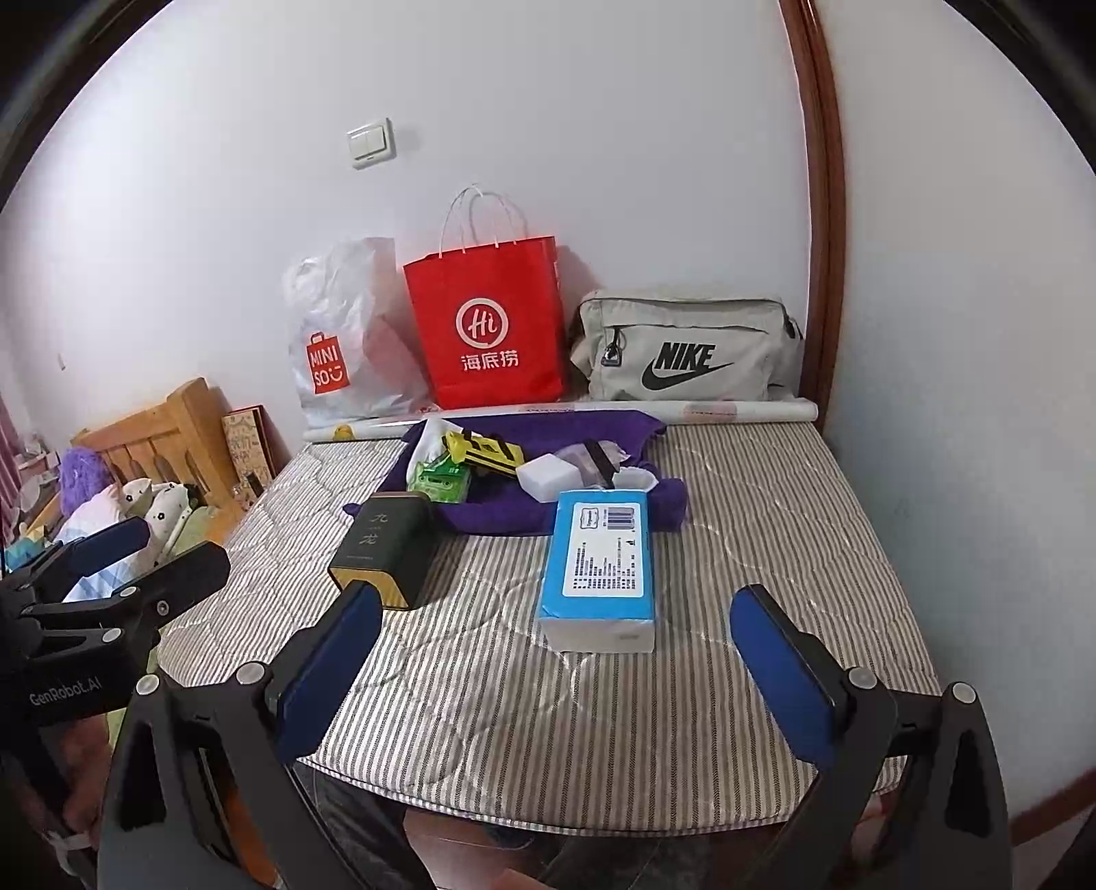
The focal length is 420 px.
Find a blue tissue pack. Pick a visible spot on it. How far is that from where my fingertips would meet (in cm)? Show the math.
Where the fingertips would meet: at (560, 582), depth ≈ 12.9 cm
Blue tissue pack: at (599, 591), depth ≈ 32.3 cm
Forward = object depth - fingertip depth = 32.3 - 12.9 = 19.4 cm
Right of the fingertips ≈ 3.3 cm
Down from the fingertips ≈ 6.3 cm
Distance = sqrt(forward^2 + right^2 + down^2) = sqrt(19.4^2 + 3.3^2 + 6.3^2) = 20.7 cm
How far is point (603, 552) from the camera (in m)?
0.357
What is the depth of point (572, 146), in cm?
55.9
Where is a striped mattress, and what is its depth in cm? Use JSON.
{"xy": [462, 715], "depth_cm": 30.1}
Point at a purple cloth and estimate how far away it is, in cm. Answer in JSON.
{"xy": [496, 508], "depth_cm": 45.7}
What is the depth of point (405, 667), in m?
0.342
